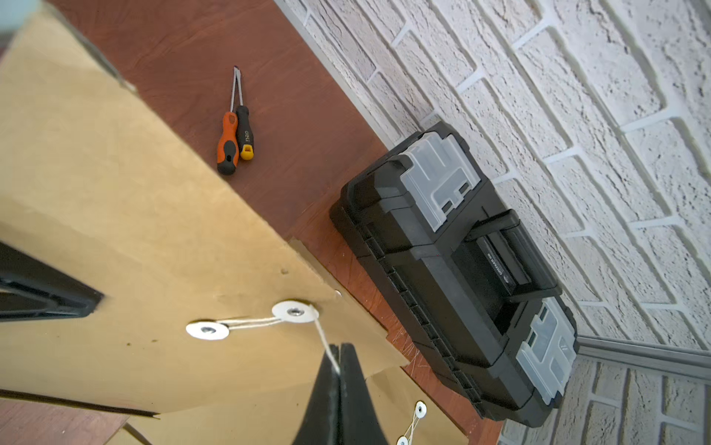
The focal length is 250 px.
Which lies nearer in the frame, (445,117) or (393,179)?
(393,179)

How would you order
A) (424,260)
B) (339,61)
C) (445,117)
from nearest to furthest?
(424,260), (445,117), (339,61)

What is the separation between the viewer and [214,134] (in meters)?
0.403

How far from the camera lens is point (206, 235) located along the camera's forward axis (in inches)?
2.77

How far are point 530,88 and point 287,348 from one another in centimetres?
42.7

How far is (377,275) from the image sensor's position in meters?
0.419

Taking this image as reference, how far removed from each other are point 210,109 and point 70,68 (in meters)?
0.426

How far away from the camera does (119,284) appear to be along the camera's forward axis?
3.92 inches

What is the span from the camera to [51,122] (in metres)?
0.049

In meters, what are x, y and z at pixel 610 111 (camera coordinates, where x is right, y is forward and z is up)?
(0.334, 0.309, 0.124)

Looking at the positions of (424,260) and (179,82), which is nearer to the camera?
(424,260)

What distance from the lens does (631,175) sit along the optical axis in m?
0.337

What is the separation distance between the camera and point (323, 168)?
1.562ft

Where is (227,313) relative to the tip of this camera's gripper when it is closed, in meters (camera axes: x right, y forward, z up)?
(-0.052, 0.015, 0.011)

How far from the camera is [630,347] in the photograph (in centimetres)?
46.1

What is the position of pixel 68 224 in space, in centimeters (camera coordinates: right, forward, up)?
(-7.7, 6.9, -0.2)

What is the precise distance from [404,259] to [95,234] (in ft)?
0.986

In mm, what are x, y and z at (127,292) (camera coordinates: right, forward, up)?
(-90, 104, -29)

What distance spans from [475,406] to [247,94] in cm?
62.3

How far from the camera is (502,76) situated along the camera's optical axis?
0.354 metres

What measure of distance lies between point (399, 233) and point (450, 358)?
20.7 cm

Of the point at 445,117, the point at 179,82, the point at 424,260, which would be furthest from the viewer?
the point at 445,117

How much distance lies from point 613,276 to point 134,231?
2.192 ft

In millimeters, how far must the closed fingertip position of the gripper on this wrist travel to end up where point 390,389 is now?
425

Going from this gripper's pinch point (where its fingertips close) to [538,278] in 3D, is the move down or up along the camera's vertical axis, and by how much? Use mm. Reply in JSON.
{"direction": "down", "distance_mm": 28}

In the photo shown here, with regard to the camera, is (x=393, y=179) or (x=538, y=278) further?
(x=538, y=278)

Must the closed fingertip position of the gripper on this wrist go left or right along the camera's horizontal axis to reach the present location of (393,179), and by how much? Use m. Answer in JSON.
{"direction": "right", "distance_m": 0.063}
